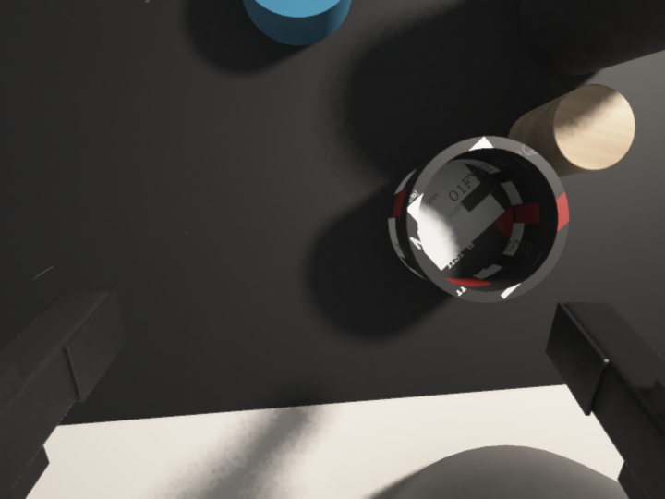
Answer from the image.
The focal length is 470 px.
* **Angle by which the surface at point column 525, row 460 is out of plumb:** 10°
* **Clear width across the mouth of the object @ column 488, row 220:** 47 mm
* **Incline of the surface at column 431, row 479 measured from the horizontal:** 79°
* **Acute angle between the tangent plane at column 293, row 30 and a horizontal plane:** 90°
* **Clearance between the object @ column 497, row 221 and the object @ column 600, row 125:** 7 mm
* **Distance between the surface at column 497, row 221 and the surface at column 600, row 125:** 48 mm
